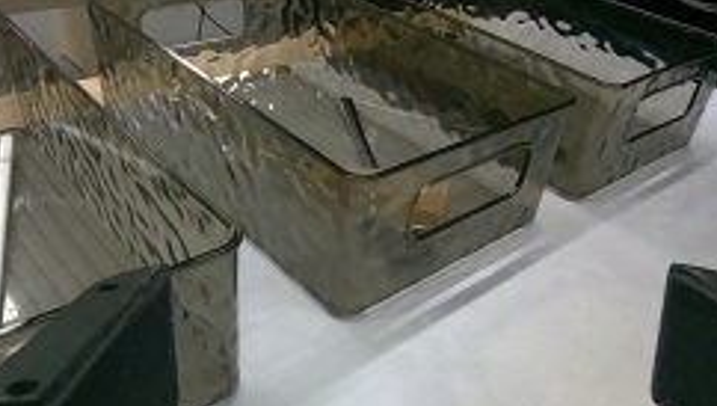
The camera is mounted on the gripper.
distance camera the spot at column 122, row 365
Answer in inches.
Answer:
That's 3.0 in.
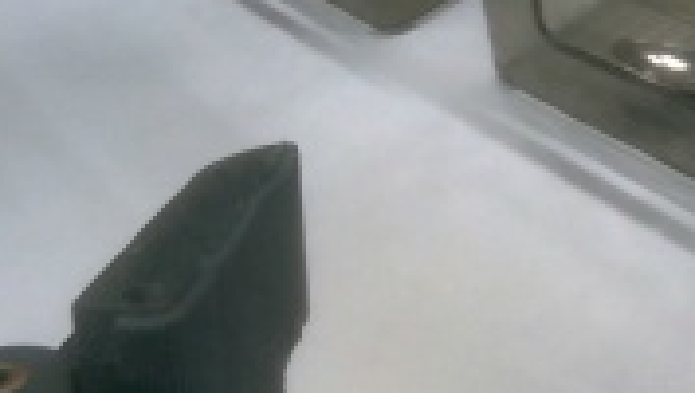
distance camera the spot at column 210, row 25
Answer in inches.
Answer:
That's 16.0 in.
